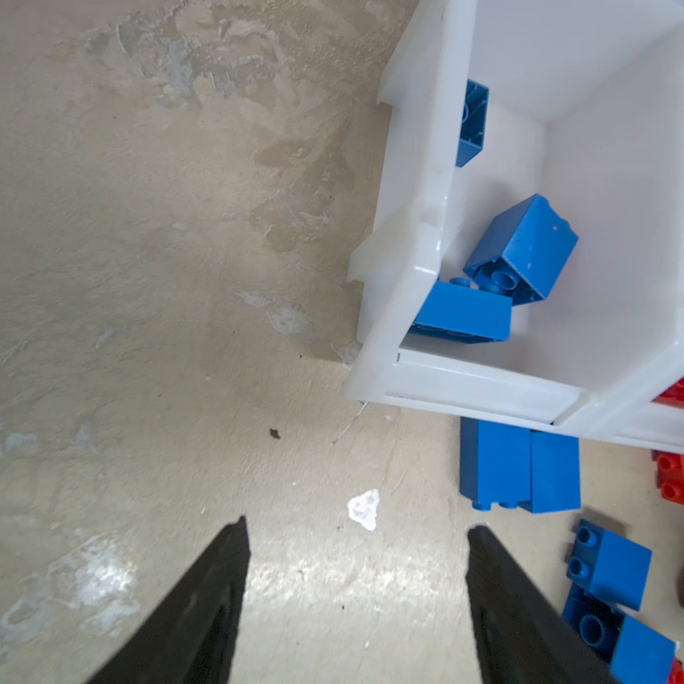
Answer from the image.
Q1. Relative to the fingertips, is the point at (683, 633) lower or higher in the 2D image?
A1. Lower

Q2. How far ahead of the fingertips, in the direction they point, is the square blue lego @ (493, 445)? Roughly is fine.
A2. Roughly 8 centimeters

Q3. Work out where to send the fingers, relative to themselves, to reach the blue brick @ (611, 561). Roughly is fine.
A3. Right 14 centimeters, then down 11 centimeters, then forward 7 centimeters

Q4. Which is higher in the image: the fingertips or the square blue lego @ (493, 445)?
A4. The square blue lego @ (493, 445)

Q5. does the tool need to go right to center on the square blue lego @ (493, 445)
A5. Yes

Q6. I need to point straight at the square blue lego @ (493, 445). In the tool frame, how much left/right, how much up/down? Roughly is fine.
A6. Right 7 centimeters, then down 4 centimeters

